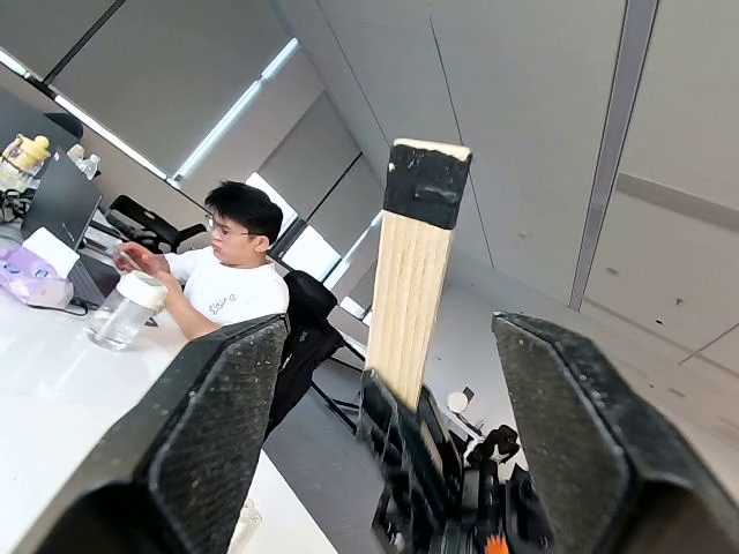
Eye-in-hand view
What's the camera's distance to the spot at pixel x=98, y=251?
Answer:
Roughly 1079 millimeters from the viewpoint.
How much distance separates the camera from the spot at pixel x=392, y=269?
Answer:
That's 128 millimeters.
ok so the spot at pixel x=274, y=271 and the spot at pixel x=446, y=148, which one is further away from the camera in this shot
Answer:
The farther one is the spot at pixel x=274, y=271.
